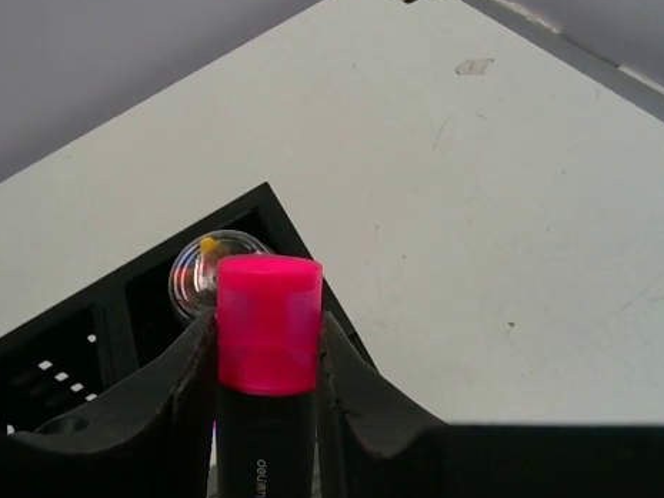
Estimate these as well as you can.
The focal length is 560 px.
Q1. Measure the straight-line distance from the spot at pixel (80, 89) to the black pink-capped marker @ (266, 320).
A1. 67.0 centimeters.

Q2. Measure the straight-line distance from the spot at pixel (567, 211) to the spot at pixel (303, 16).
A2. 44.6 centimeters.

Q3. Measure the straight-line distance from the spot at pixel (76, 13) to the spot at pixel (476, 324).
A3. 57.8 centimeters.

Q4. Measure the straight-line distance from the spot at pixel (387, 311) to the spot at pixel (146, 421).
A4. 29.9 centimeters.

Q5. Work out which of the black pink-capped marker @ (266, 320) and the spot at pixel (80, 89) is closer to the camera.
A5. The black pink-capped marker @ (266, 320).

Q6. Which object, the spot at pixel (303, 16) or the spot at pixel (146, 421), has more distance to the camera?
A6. The spot at pixel (303, 16).

